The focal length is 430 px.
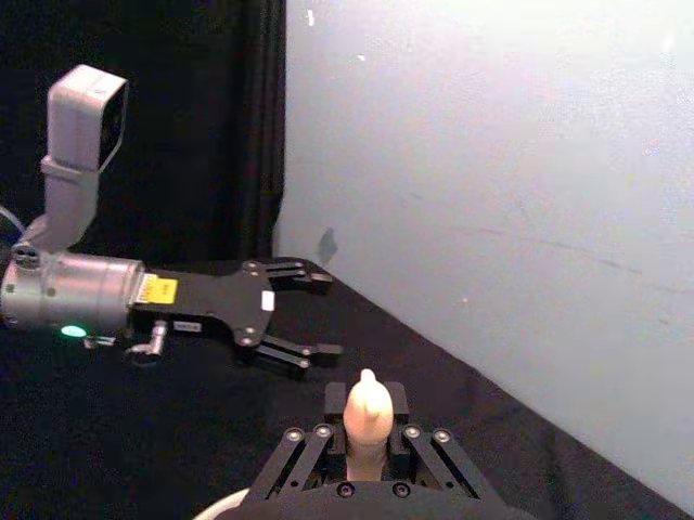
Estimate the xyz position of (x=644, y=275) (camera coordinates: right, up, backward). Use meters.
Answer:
(0.257, -0.013, -0.363)

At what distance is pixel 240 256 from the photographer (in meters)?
0.954

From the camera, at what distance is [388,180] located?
635mm

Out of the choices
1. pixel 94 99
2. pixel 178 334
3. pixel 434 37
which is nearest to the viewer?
pixel 94 99

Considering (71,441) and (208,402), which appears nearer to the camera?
(71,441)

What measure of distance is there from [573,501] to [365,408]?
31.0 centimetres

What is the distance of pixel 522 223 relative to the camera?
45.7 centimetres

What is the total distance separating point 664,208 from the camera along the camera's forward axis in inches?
13.65

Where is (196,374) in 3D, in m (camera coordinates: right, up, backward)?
(-0.156, -0.120, -0.448)

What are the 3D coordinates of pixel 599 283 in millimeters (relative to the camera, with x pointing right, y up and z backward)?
(237, -22, -395)

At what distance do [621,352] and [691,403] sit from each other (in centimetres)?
6.0

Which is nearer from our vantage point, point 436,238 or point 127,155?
point 436,238

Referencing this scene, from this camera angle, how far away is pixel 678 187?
338 mm

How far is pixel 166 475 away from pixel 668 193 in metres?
0.454

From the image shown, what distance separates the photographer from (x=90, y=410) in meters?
0.377

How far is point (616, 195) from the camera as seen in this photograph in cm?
37.6

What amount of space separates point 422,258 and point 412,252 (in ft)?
0.069

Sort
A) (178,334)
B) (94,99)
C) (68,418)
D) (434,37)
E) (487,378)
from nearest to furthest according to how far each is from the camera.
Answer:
(94,99), (178,334), (68,418), (487,378), (434,37)

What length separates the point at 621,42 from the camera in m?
0.363

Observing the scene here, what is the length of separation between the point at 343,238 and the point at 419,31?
1.126 feet

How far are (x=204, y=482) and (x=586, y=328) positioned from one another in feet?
1.193

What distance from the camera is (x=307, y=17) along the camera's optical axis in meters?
0.794

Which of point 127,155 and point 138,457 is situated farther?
point 127,155
